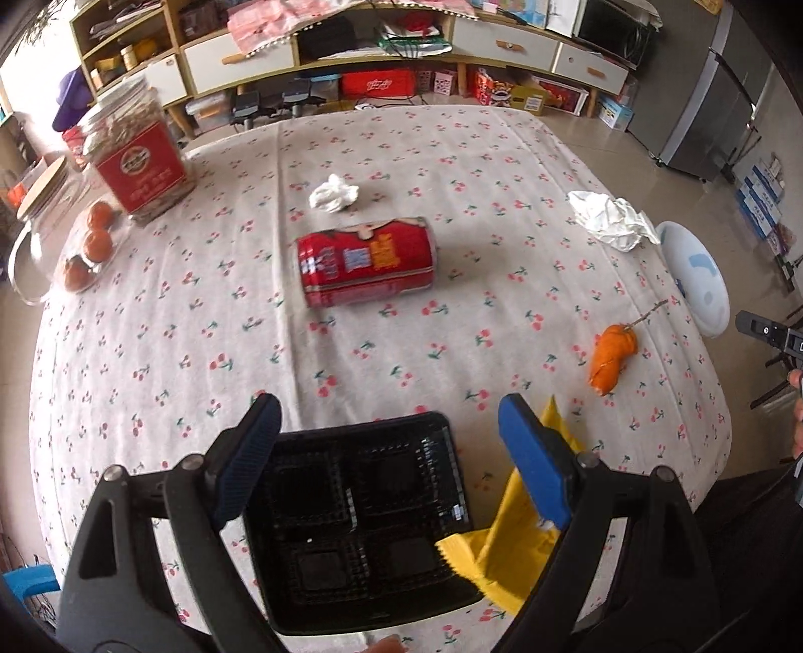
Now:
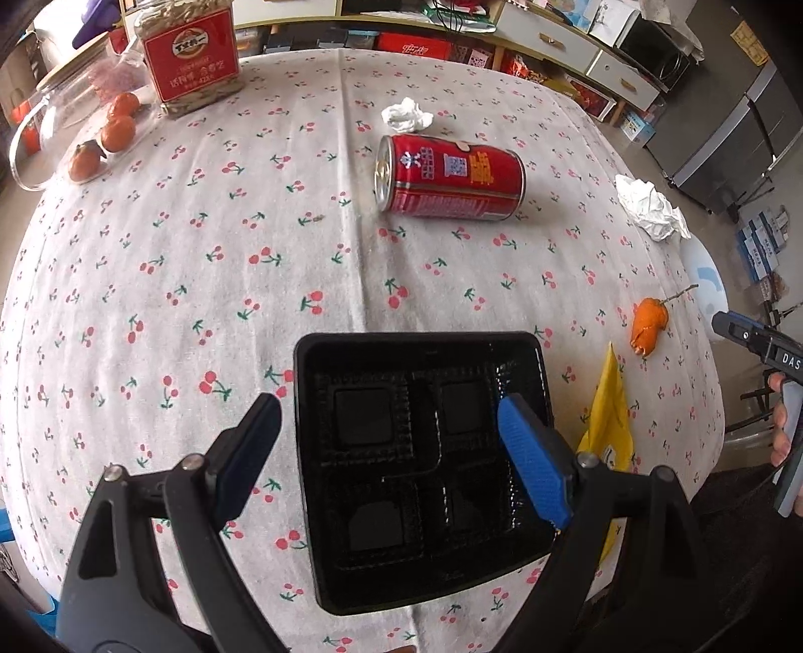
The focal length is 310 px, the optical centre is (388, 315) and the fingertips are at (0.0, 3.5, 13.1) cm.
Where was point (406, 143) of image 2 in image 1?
[309, 247]
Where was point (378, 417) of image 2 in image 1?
[315, 490]
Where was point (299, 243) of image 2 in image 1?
[245, 348]
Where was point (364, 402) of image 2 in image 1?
[302, 479]
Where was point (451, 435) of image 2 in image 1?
[381, 501]
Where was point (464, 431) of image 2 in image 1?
[393, 497]
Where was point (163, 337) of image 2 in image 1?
[157, 431]
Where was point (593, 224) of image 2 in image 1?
[544, 257]
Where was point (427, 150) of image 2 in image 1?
[328, 250]
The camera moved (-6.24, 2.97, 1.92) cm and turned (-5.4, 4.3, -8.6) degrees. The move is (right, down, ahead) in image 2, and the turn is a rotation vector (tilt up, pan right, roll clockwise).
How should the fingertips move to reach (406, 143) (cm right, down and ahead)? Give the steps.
Match in image 1: (309, 247)
Lens distortion: significant, but it mostly cancels in the depth
Corrected for the turn = (309, 247) rotated by (5.4, -4.3, 8.6) degrees = (295, 200)
Disparity in x = 295 - 406 = -111 px
Pixels from centre = 295 - 388 = -93 px
Depth = (focal length * move right - pixels from centre * move ahead) / disparity = (310 * (-6.24) - (-93) * 1.92) / (-111) = (-1934.4 - (-178.56)) / (-111) = -1755.84 / (-111) = 15.8 cm
Right of the camera ≈ 1.0 cm
Down from the camera ≈ -9.9 cm
From the fingertips = (right, down, depth) - fingertips = (1.0, -9.9, 15.8) - (0.0, 3.5, 13.1) = (1.0, -13.4, 2.7) cm
Between the fingers? no
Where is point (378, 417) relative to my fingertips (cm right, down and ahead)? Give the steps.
Match in image 1: (315, 490)
Lens distortion: too large to triangulate
Depth ≈ 13.6 cm
Right of the camera = (x - centre x) * depth / focal length = (378 - 388) * 13.6 / 310 = -0.4 cm
Down from the camera = (y - centre y) * depth / focal length = (417 - 315) * 13.6 / 310 = 4.5 cm
From the fingertips = (right, down, depth) - fingertips = (-0.4, 4.5, 13.6) - (0.0, 3.5, 13.1) = (-0.4, 1.0, 0.5) cm
Between the fingers? maybe
